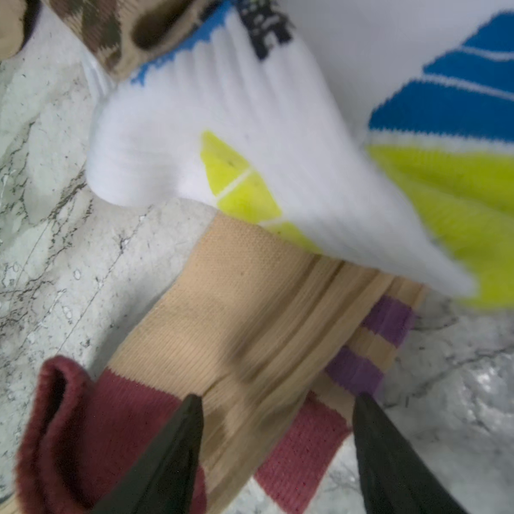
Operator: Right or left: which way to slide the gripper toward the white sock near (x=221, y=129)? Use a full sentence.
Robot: Measured against the claw, the white sock near (x=221, y=129) lies left.
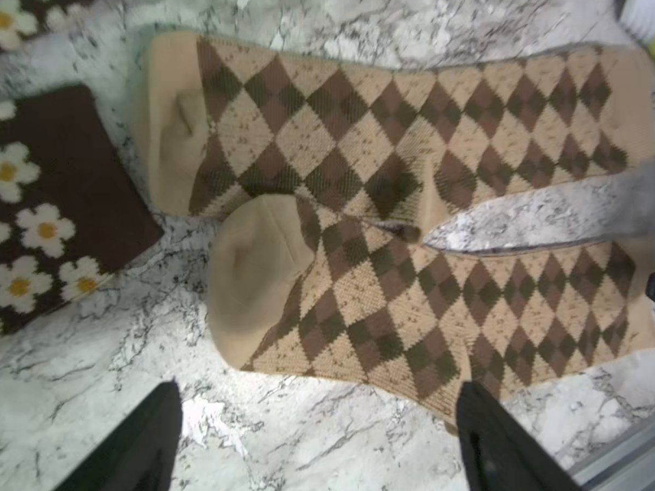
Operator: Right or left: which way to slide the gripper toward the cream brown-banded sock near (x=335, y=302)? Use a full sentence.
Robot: Measured against the claw, the cream brown-banded sock near (x=335, y=302) lies right.
